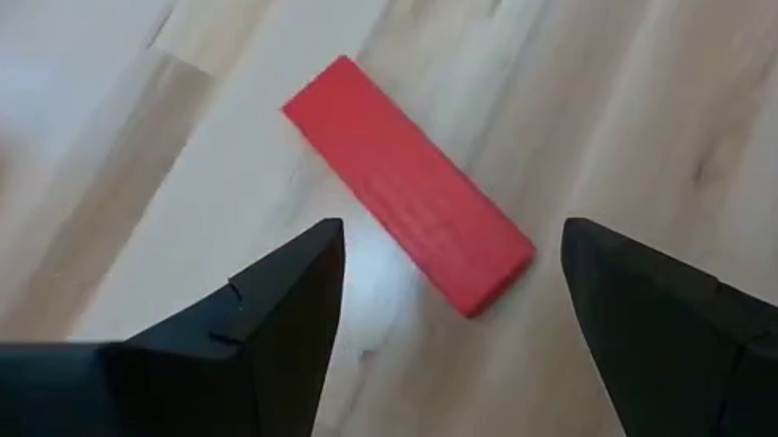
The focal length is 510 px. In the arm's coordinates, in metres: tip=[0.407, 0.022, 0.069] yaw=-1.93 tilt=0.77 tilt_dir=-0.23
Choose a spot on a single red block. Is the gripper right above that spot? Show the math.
Single red block: pixel (404, 202)
Where the gripper would land: (459, 282)
Offset right in the picture ≈ -0.015 m
Offset up in the picture ≈ 0.024 m
Picture right, in the arm's axes = (cos(yaw), sin(yaw)) = (cos(-1.93), sin(-1.93)) = (-0.352, -0.936)
Picture up, in the arm's axes = (-sin(yaw), cos(yaw)) = (0.936, -0.352)
Move = offset right × picture right + offset up × picture up = -0.015 × (-0.352, -0.936) + 0.024 × (0.936, -0.352) = (0.028, 0.006) m
Goal = tip + move = (0.407, 0.022) + (0.028, 0.006) = (0.435, 0.028) m
Length of the move = √(0.028² + 0.006²) = 0.029 m
Lined up (within 0.02 m)? 0.029 ≥ 0.02, so no
